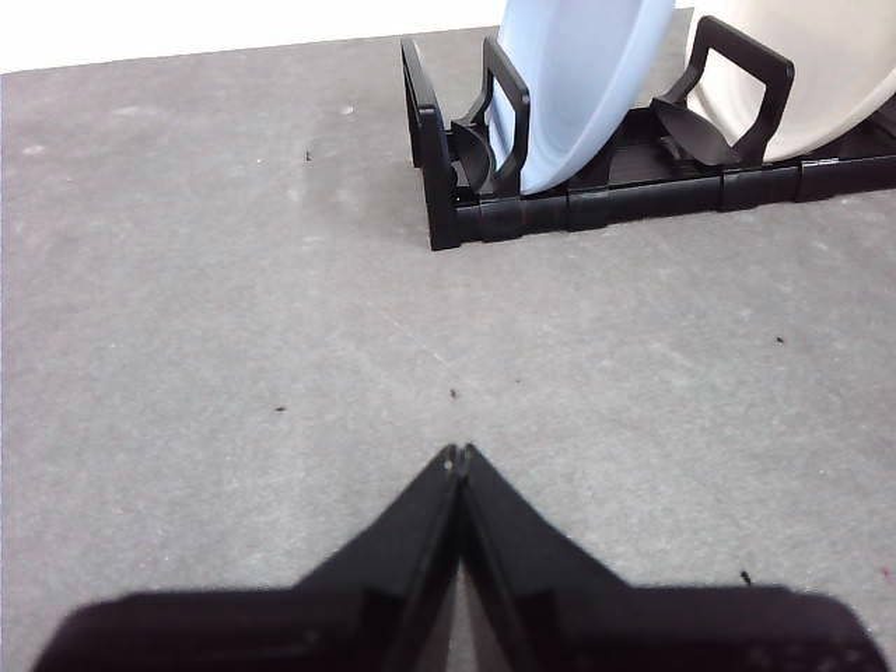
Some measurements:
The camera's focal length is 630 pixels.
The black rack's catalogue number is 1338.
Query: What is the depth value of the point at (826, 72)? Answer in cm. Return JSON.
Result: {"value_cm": 35.6}
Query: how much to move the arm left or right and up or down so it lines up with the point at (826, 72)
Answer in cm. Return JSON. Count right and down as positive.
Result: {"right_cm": 20.5, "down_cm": -8.6}
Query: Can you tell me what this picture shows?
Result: A dark gripper points out over a grey, speckled surface toward a black rack holding a light blue dish and an off-white dish.
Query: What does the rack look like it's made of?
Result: It looks like black plastic.
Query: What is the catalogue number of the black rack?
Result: It is 1338.
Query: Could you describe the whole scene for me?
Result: A mottled grey surface with a few small dark specks fills most of the view. Near the top right, a black rack holds a light blue dish and an off-white dish upright. The dark fingers of a gripper reach in from the bottom, with nothing held between them.
